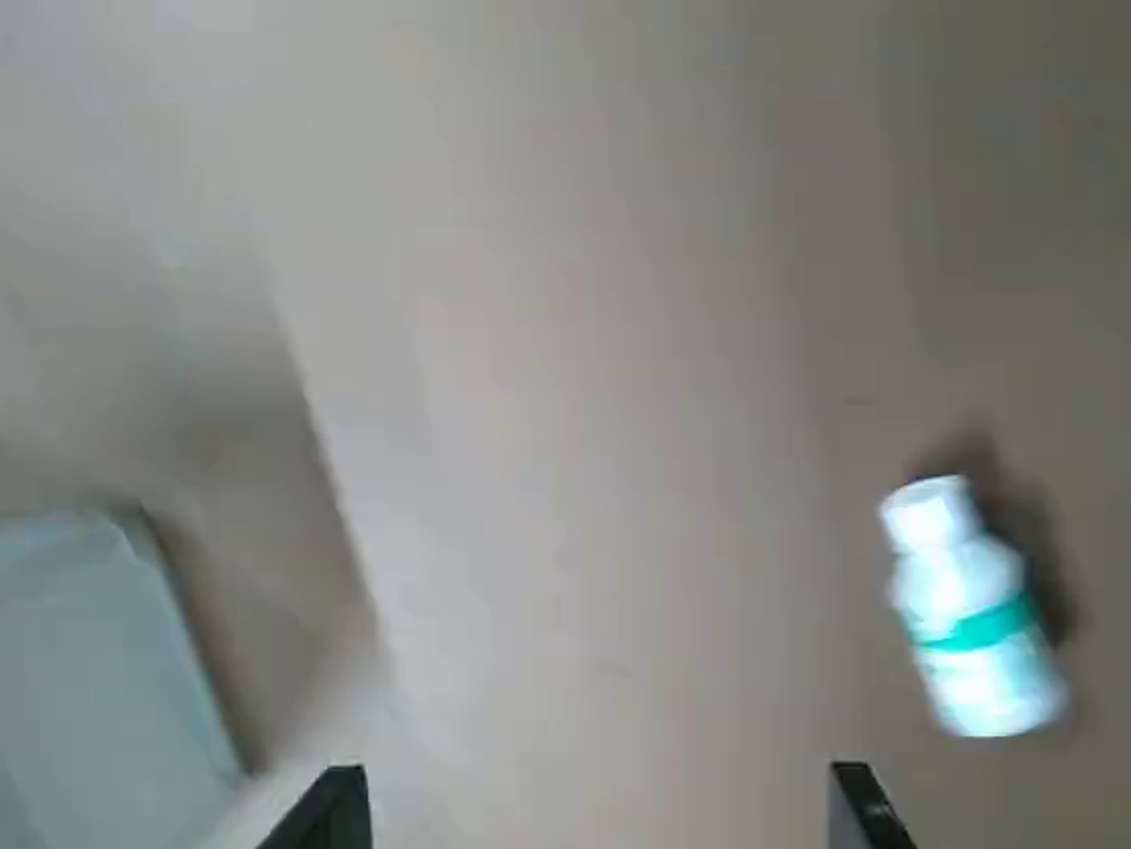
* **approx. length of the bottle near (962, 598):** 4 inches
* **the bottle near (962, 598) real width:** 2 inches
